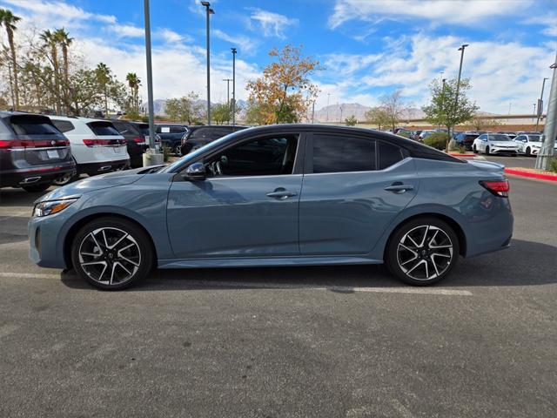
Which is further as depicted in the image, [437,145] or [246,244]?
[437,145]

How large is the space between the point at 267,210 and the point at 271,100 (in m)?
29.3

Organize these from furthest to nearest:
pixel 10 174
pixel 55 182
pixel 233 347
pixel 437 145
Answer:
pixel 437 145, pixel 55 182, pixel 10 174, pixel 233 347

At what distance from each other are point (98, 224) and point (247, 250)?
1429 mm

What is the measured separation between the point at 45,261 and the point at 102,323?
1.09 m

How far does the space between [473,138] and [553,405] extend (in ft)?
120

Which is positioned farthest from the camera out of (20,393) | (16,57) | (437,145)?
(437,145)

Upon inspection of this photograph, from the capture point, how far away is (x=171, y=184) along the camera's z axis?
12.2ft

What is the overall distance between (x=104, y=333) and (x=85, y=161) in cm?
791

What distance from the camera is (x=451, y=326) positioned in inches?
125

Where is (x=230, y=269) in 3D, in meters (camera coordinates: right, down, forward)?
(-0.55, 0.69, 4.44)

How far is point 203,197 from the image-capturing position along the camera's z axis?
12.0 feet

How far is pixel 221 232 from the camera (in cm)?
371

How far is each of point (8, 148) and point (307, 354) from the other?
282 inches

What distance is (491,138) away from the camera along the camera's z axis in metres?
28.8

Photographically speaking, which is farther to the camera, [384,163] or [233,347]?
[384,163]

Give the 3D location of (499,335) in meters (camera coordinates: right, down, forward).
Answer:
(1.73, 0.99, 3.03)

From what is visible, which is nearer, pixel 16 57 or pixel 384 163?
pixel 384 163

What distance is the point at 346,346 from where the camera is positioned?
287 centimetres

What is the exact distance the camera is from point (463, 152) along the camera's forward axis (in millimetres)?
28188

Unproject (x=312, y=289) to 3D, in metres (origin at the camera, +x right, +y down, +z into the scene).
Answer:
(0.33, 0.80, 3.88)

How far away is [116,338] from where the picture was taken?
2951 mm

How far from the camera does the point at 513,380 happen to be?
8.13 feet
